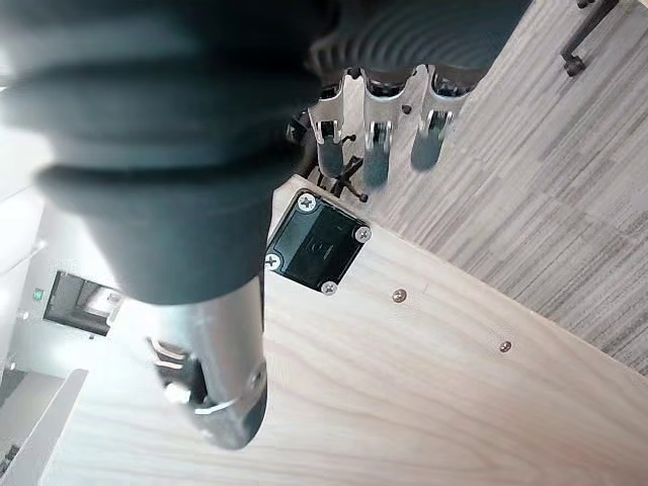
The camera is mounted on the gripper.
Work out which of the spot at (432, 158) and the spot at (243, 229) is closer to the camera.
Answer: The spot at (243, 229).
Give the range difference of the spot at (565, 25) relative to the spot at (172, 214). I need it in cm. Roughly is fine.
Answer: 113 centimeters.
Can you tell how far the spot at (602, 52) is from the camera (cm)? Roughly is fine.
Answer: 119 centimeters.
